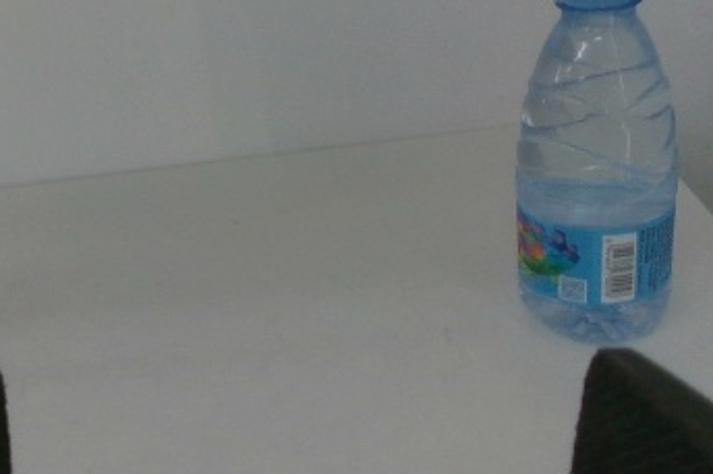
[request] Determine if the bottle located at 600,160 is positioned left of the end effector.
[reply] Nope.
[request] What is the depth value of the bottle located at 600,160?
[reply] 379 millimeters.
